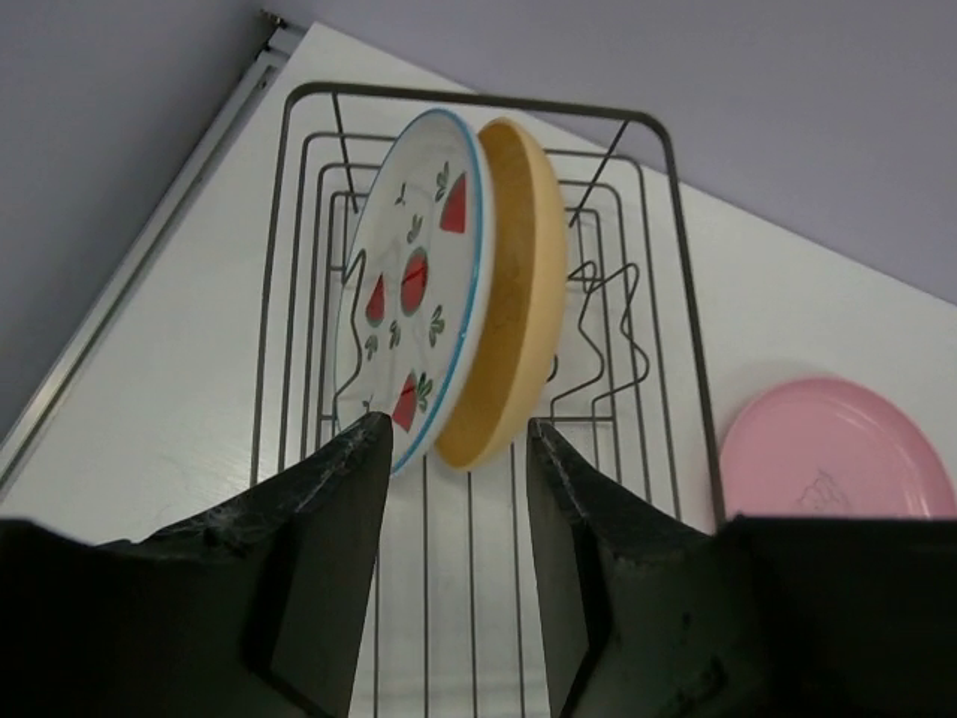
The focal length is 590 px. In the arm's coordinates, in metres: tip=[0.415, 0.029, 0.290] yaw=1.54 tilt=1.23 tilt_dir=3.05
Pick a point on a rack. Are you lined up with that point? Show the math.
Rack: pixel (453, 636)
Spot straight below the gripper: (398, 520)
Gap right in the image ≈ 0.040 m
Gap up in the image ≈ -0.073 m
Image right, in the arm's axes = (cos(yaw), sin(yaw)) = (cos(1.54), sin(1.54)) = (0.031, 1.000)
Image up, in the arm's axes = (-sin(yaw), cos(yaw)) = (-1.000, 0.031)
Move = gap right × image right + gap up × image up = 0.040 × (0.031, 1.000) + (-0.073) × (-1.000, 0.031) = (0.074, 0.038) m
Goal = tip + move = (0.415, 0.029) + (0.074, 0.038) = (0.489, 0.067) m
Length of the move = √(0.074² + 0.038²) = 0.083 m
Lined up (within 0.02 m)? 0.083 ≥ 0.02, so no
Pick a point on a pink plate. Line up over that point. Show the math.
Pink plate: pixel (823, 448)
Spot straight below the gripper: (398, 520)
Gap right in the image ≈ 0.331 m
Gap up in the image ≈ 0.062 m
Image right, in the arm's axes = (cos(yaw), sin(yaw)) = (cos(1.54), sin(1.54)) = (0.031, 1.000)
Image up, in the arm's axes = (-sin(yaw), cos(yaw)) = (-1.000, 0.031)
Move = gap right × image right + gap up × image up = 0.331 × (0.031, 1.000) + 0.062 × (-1.000, 0.031) = (-0.052, 0.333) m
Goal = tip + move = (0.415, 0.029) + (-0.052, 0.333) = (0.363, 0.362) m
Length of the move = √((-0.052)² + 0.333²) = 0.337 m
Lined up to begin with (within 0.02 m)? 0.337 ≥ 0.02, so no
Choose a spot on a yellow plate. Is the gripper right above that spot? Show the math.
Yellow plate: pixel (527, 305)
Spot straight below the gripper: (398, 520)
Gap right in the image ≈ 0.040 m
Gap up in the image ≈ 0.072 m
Image right, in the arm's axes = (cos(yaw), sin(yaw)) = (cos(1.54), sin(1.54)) = (0.031, 1.000)
Image up, in the arm's axes = (-sin(yaw), cos(yaw)) = (-1.000, 0.031)
Move = gap right × image right + gap up × image up = 0.040 × (0.031, 1.000) + 0.072 × (-1.000, 0.031) = (-0.071, 0.042) m
Goal = tip + move = (0.415, 0.029) + (-0.071, 0.042) = (0.344, 0.071) m
Length of the move = √((-0.071)² + 0.042²) = 0.082 m
Lined up (within 0.02 m)? 0.082 ≥ 0.02, so no
